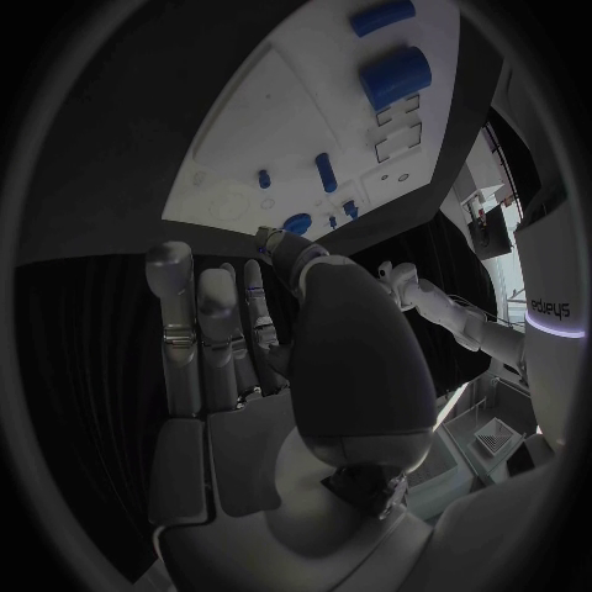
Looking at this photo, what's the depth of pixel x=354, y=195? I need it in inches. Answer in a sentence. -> It's 11.0in away.
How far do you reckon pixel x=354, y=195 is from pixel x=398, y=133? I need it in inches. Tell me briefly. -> Estimated: 5.7in.
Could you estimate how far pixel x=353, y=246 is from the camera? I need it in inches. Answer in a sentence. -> The depth is 25.0in.
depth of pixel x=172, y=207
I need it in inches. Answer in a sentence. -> It's 6.6in away.
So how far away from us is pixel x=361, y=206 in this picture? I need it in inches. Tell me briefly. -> Roughly 12.9in from the viewpoint.
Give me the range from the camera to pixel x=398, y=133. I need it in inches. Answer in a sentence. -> Its depth is about 5.4in.
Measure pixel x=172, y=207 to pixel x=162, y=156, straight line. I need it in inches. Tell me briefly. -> Looks like 2.7in.
